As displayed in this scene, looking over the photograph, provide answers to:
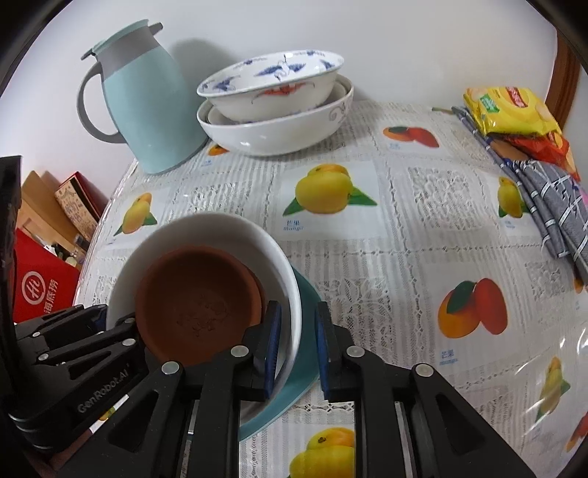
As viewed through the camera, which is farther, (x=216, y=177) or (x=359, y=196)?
(x=216, y=177)

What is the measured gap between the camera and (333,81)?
19.6cm

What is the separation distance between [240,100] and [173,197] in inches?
5.67

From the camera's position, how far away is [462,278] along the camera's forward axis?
15.6 cm

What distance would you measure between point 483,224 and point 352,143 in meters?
0.179

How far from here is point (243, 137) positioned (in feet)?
0.643

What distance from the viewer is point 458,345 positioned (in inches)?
5.20

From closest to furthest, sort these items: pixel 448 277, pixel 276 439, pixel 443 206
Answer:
pixel 276 439, pixel 448 277, pixel 443 206

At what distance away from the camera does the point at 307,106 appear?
20.1 centimetres

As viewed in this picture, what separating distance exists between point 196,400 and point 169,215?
0.740ft

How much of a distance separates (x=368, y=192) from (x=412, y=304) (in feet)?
0.367

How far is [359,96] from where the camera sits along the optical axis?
1.053 ft

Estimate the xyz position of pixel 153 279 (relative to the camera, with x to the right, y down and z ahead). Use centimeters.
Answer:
(-8.3, 1.7, 11.0)

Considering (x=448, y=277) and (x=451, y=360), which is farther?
(x=448, y=277)

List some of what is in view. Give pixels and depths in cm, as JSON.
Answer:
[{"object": "brown bowl", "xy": [199, 291], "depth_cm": 12.6}, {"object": "white bowl", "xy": [206, 228], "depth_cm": 13.2}, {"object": "teal plate", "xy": [305, 353], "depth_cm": 11.3}]

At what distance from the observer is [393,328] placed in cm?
14.8

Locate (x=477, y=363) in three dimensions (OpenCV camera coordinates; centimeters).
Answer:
(14.1, 8.9, 12.0)

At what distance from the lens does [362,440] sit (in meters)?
0.040
